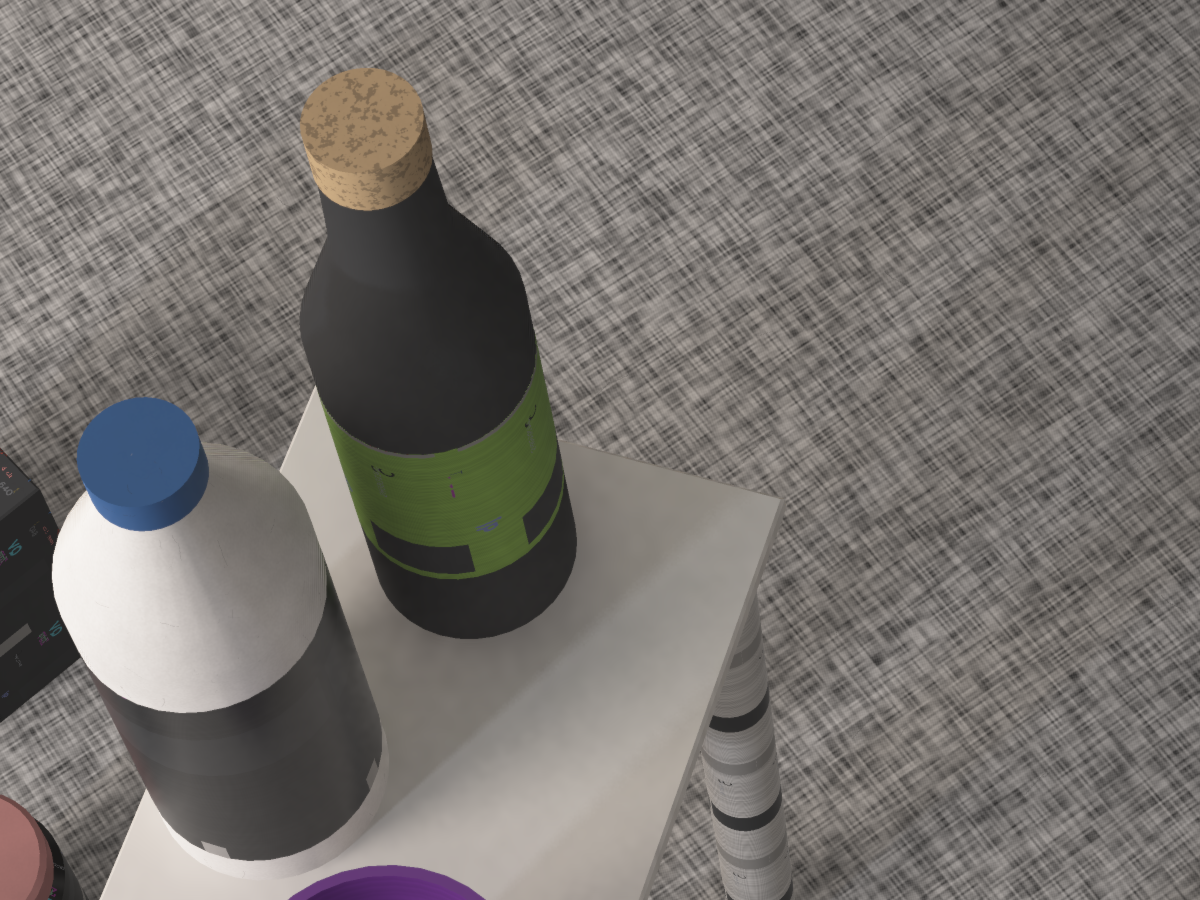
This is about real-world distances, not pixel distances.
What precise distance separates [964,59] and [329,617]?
0.614 metres

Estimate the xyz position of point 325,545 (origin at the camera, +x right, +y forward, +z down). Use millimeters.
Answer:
(-81, 1130, 28)

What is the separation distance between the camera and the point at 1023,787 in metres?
1.389

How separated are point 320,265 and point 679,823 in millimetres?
463

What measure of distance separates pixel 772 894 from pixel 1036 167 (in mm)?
342

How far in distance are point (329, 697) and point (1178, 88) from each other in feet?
2.049

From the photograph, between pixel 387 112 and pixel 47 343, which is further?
pixel 47 343

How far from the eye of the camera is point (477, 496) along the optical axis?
3.400 feet

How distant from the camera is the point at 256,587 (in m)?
0.958

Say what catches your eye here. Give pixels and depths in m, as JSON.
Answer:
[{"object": "bottle", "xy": [429, 374], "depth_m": 0.982}]

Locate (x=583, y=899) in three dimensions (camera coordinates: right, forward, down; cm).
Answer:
(-0.5, 107.1, 12.5)

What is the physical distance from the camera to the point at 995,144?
4.976 ft

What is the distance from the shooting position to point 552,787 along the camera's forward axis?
1088 mm

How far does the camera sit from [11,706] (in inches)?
56.47

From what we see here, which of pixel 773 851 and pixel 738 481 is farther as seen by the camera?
pixel 738 481

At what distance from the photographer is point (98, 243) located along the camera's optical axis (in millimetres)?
1533

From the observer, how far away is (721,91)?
154.0cm

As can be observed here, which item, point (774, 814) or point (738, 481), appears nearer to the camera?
point (774, 814)
